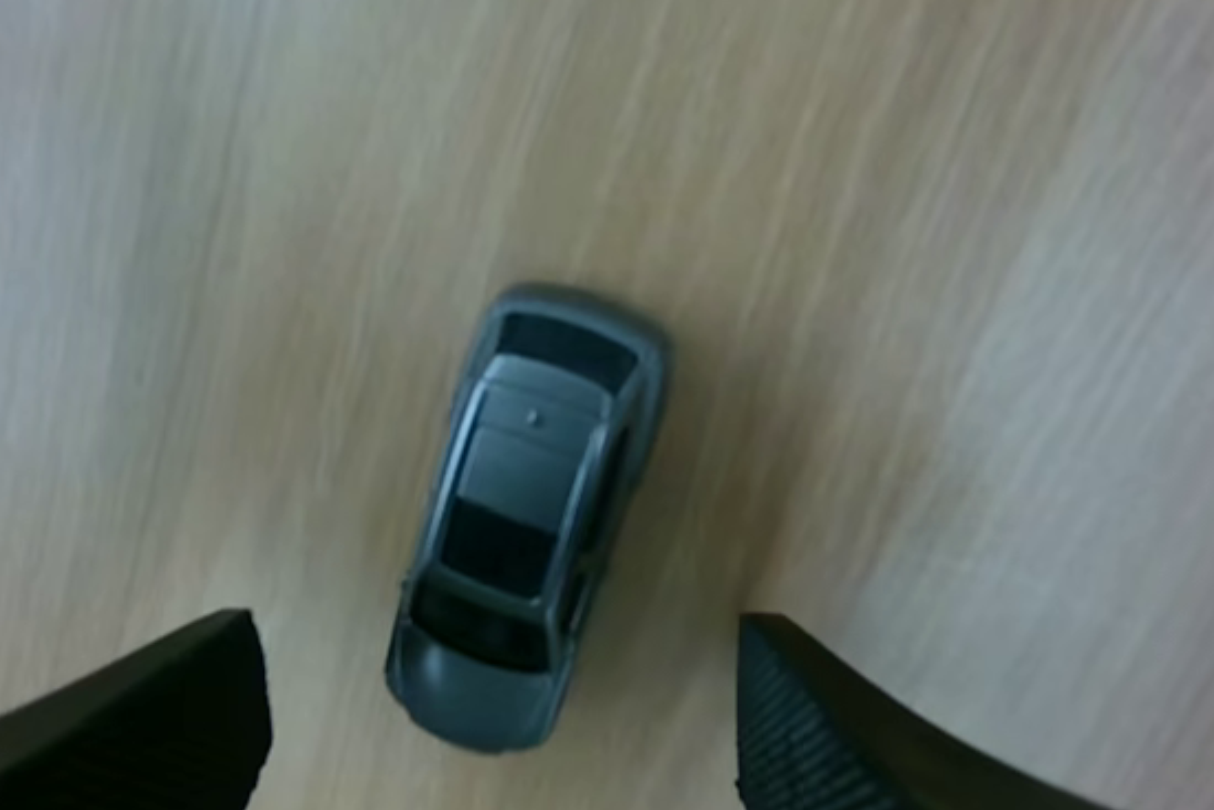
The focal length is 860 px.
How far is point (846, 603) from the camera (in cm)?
12.6
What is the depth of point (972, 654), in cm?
12.6
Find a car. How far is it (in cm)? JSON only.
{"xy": [559, 398], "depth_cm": 10.5}
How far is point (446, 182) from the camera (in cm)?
11.9
